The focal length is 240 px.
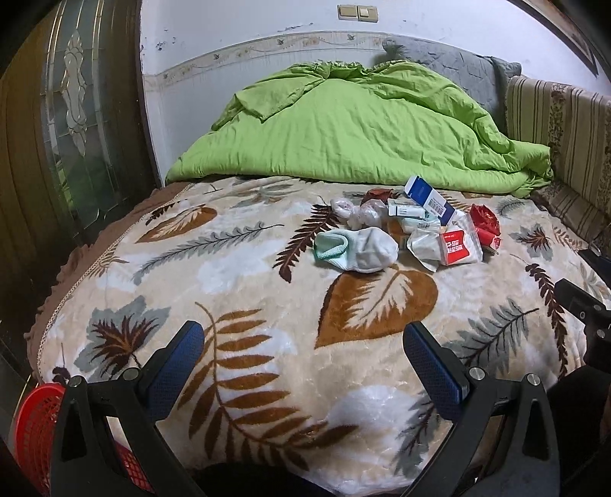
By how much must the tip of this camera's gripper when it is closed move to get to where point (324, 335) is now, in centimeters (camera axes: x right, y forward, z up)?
(1.8, 6.9, -3.6)

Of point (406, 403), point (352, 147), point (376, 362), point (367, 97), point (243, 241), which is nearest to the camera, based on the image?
point (406, 403)

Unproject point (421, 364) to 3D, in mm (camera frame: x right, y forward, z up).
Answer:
(50, 84, -47)

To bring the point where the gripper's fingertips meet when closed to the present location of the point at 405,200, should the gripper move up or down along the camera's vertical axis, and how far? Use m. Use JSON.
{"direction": "up", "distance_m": 0.112}

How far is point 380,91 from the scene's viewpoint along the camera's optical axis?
68.1cm

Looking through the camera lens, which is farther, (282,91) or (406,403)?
(282,91)

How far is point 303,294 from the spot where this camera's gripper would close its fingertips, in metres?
0.113

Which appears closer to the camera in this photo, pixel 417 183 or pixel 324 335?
pixel 324 335

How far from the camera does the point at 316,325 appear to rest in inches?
8.23

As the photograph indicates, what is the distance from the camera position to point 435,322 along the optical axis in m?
0.197

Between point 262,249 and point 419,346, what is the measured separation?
26.0 centimetres

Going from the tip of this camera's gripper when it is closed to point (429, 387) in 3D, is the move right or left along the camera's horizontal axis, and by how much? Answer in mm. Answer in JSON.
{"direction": "right", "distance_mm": 51}

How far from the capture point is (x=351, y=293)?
245 millimetres

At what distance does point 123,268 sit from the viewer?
29.6cm

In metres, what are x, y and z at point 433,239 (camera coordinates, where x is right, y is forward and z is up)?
(0.163, 0.265, 0.019)

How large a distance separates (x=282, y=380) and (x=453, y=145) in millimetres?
783

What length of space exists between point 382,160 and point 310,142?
0.648 feet

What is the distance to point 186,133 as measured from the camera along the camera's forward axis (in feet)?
3.106

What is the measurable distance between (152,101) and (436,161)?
4.112 ft

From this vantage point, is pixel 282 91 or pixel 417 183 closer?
pixel 417 183

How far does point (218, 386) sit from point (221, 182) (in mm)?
572

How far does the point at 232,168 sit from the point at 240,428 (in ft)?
2.009

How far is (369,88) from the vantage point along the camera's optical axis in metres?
0.704

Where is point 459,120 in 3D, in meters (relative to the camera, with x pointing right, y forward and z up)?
(0.549, 0.595, 0.473)

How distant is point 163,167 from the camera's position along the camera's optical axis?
0.986 metres

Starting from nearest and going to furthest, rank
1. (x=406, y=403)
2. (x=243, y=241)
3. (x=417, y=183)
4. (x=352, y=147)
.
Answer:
(x=406, y=403) < (x=417, y=183) < (x=243, y=241) < (x=352, y=147)

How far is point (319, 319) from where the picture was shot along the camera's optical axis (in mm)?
214
